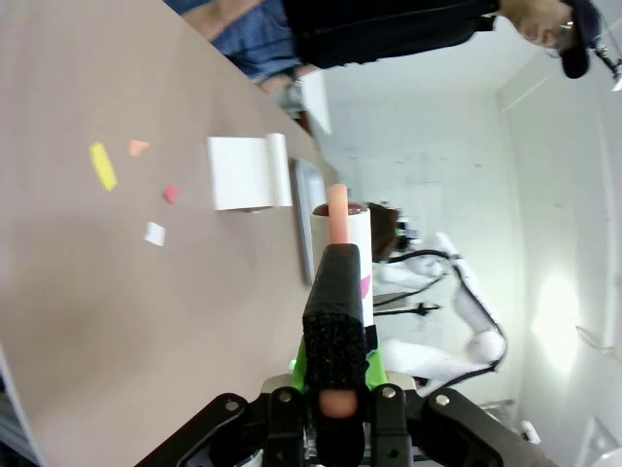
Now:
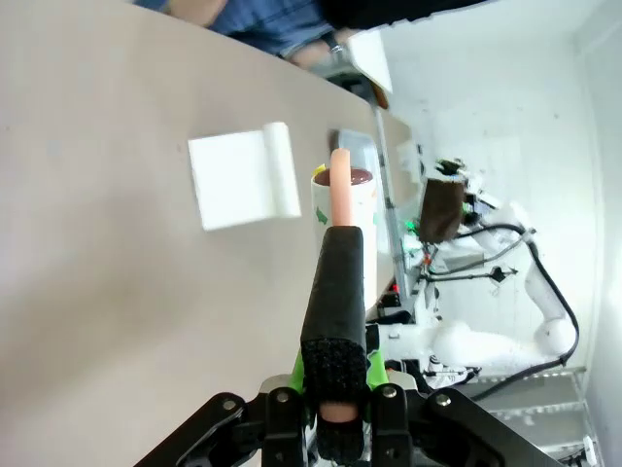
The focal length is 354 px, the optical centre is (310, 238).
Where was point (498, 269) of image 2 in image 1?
[421, 304]
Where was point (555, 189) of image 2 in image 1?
[475, 232]
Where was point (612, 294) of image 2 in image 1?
[534, 326]
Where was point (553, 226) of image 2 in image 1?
[475, 264]
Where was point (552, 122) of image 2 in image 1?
[474, 170]
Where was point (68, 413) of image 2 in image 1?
[116, 340]
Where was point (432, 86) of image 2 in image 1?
[362, 134]
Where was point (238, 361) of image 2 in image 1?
[232, 330]
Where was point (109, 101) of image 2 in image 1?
[165, 90]
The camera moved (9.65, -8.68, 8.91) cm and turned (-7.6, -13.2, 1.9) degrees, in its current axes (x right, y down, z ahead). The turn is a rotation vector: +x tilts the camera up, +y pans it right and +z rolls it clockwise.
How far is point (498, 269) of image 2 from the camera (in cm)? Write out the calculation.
In image 1: (421, 304)
Lens distortion: too large to triangulate
Depth by eye ≈ 232.4 cm
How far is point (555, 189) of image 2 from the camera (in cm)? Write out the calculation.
In image 1: (475, 232)
Lens distortion: too large to triangulate
Depth by eye ≈ 299.4 cm
